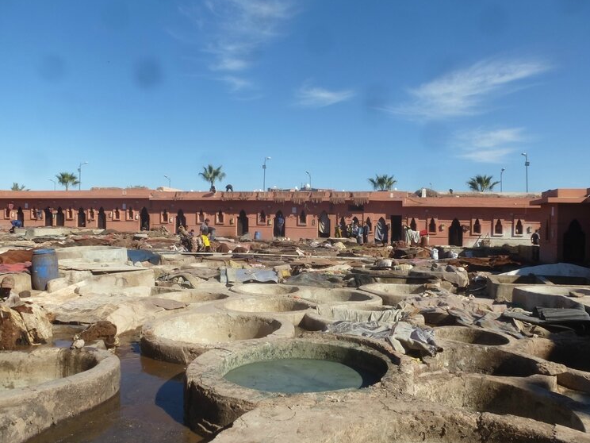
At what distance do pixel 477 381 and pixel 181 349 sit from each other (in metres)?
4.03

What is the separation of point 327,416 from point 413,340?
120 inches

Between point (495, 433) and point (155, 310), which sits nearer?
point (495, 433)

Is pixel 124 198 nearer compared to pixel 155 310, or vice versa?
pixel 155 310

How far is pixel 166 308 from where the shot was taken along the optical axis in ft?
31.1

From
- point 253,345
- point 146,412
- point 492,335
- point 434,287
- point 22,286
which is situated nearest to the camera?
point 146,412

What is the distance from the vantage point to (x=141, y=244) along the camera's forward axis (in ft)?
77.8

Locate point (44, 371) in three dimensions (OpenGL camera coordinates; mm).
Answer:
(-3236, -1934, -6035)

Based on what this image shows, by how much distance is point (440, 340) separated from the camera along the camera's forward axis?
7.39 meters

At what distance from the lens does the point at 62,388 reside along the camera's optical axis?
4.90m

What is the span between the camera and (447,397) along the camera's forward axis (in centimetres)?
566

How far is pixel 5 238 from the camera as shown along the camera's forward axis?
25.9 meters

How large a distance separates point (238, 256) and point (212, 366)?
14.4m

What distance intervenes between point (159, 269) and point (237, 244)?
38.2 ft

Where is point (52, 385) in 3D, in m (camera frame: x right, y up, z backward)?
(-2.54, -1.72, -4.90)

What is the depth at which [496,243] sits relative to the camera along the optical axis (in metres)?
26.8

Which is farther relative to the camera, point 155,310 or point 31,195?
point 31,195

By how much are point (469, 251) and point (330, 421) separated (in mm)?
20473

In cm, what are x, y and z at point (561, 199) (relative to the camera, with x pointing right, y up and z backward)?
(939, 77, -1657)

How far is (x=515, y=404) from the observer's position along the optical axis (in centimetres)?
584

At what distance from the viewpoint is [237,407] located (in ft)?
14.3

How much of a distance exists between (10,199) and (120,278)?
2993 cm

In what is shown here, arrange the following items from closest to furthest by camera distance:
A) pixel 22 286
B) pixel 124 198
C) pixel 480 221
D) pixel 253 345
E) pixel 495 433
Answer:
1. pixel 495 433
2. pixel 253 345
3. pixel 22 286
4. pixel 480 221
5. pixel 124 198
